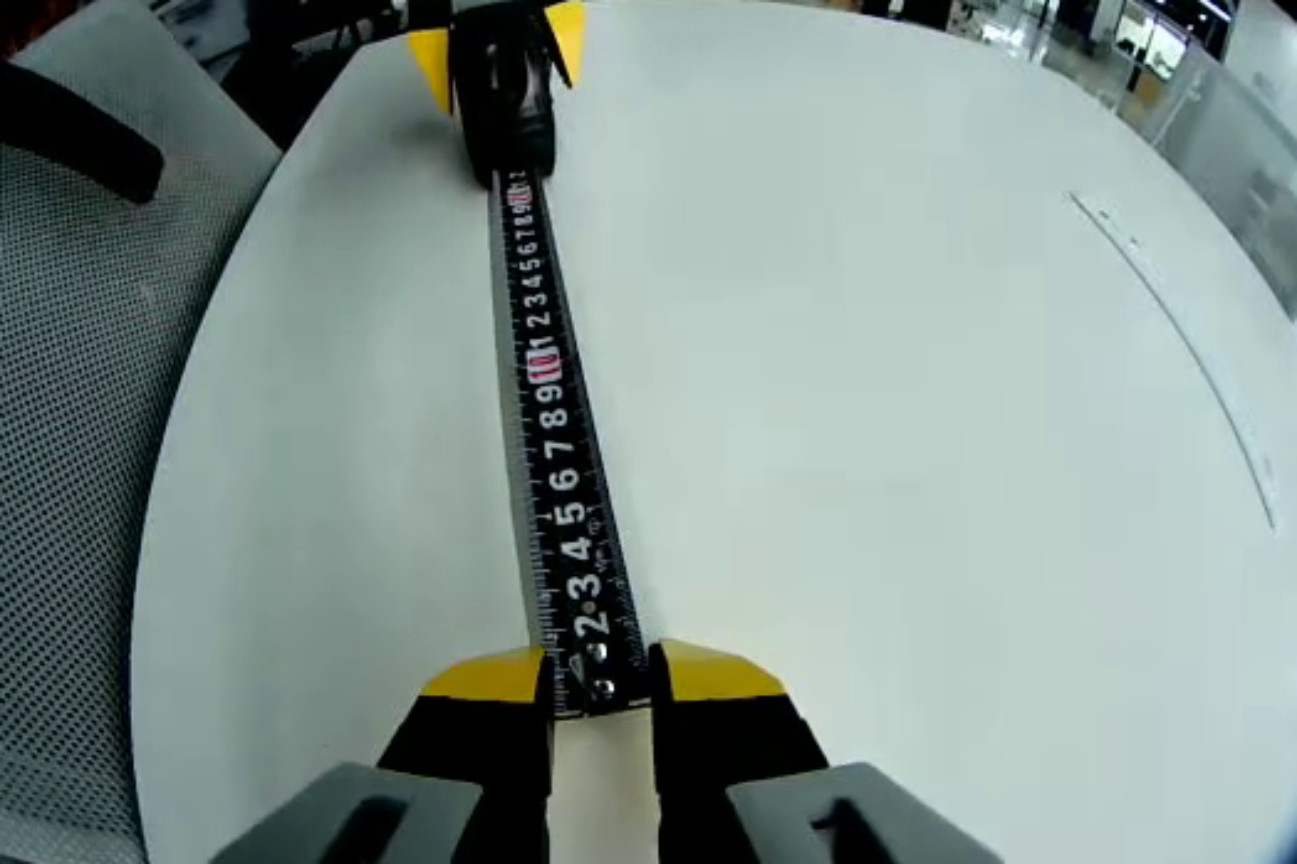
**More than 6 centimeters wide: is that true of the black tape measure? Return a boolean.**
false

